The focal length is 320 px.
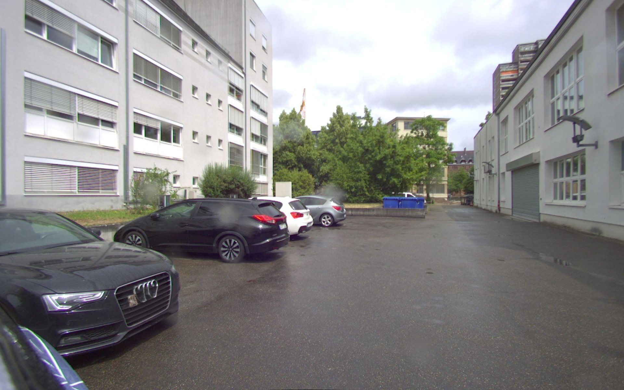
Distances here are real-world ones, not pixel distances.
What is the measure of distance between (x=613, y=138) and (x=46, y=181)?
20343 mm

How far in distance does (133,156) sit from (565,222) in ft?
69.0

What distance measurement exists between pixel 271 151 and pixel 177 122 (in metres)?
16.5

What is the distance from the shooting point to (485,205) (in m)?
34.9

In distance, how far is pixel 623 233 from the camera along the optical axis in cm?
1008

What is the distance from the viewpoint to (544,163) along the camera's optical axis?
1686cm

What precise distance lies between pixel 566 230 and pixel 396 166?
16301 mm

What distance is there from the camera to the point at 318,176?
46.7 metres

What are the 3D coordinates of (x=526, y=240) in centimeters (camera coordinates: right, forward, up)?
(704, 1043, -145)

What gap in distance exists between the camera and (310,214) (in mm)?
11488

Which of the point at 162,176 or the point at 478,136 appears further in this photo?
the point at 478,136

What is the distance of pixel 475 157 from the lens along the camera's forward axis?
4177 centimetres

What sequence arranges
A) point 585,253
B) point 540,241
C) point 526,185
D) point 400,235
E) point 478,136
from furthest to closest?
point 478,136 → point 526,185 → point 400,235 → point 540,241 → point 585,253

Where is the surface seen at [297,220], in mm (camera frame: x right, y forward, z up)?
(-319, 10497, -847)

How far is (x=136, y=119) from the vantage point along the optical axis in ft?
56.9

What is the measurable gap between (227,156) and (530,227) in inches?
826

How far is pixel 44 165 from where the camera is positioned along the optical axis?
570 inches

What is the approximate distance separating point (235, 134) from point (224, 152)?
2.66 meters

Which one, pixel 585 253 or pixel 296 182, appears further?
pixel 296 182

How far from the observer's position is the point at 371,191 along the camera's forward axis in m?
29.0

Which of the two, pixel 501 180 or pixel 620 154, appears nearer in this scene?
pixel 620 154

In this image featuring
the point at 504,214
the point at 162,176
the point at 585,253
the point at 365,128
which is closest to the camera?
the point at 585,253

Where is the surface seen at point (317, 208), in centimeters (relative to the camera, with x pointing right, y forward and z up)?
(48, 1552, -66)
